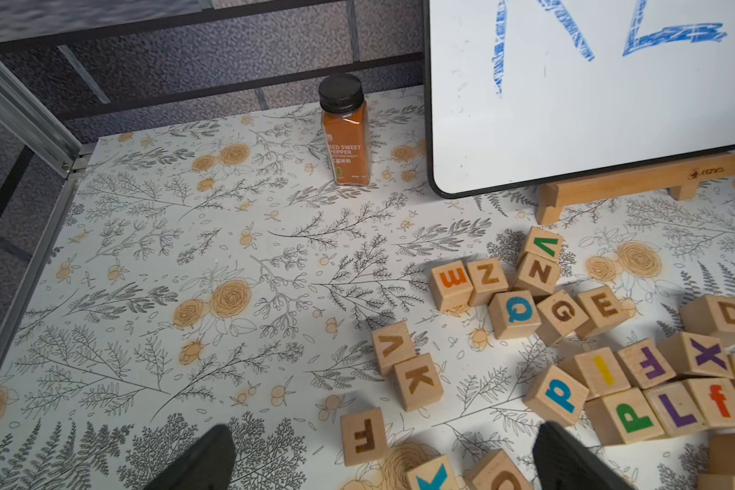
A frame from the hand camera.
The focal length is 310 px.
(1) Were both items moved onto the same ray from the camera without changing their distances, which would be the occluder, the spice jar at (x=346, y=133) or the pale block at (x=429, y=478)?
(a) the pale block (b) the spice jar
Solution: (a) the pale block
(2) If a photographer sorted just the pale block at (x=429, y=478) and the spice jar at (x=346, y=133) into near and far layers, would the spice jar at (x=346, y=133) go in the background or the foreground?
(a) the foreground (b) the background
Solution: (b) the background
